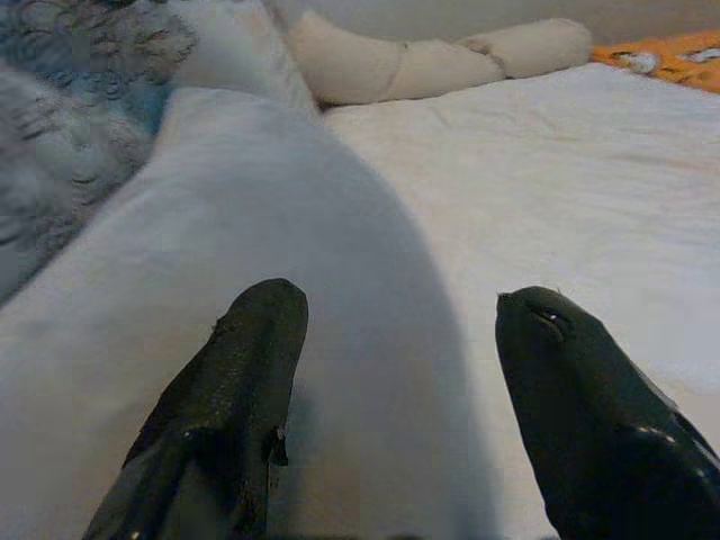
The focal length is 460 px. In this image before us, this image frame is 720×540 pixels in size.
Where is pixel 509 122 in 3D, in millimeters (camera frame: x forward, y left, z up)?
(849, -270, 274)

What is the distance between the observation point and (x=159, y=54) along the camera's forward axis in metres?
0.35

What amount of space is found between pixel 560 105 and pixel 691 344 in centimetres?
66.7

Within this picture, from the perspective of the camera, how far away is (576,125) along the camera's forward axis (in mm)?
793

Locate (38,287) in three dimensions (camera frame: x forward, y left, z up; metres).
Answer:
(0.157, 0.113, -0.007)

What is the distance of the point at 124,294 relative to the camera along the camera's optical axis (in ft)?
0.50

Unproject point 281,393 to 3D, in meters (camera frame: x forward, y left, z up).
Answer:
(0.082, 0.015, -0.023)

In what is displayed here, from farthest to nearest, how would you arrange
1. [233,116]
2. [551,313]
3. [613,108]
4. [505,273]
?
[613,108], [505,273], [233,116], [551,313]

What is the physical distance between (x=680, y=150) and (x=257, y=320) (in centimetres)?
76.4

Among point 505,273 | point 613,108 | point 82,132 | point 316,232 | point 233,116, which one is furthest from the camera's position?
point 613,108

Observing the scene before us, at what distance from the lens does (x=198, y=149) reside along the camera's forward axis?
10.12 inches

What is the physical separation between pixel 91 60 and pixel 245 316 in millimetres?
302

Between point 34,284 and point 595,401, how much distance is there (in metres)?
0.18

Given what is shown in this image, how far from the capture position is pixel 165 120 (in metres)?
0.34

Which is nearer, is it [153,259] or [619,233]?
[153,259]

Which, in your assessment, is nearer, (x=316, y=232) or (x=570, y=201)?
(x=316, y=232)

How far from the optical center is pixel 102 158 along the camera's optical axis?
0.27 m

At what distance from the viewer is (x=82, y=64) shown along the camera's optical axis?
290 mm

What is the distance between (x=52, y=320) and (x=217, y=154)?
0.454 feet

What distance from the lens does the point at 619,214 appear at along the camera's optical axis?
0.53 m

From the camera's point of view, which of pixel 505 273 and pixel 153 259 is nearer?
pixel 153 259

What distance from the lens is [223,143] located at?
26.9 cm

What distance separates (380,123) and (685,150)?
20.90 inches
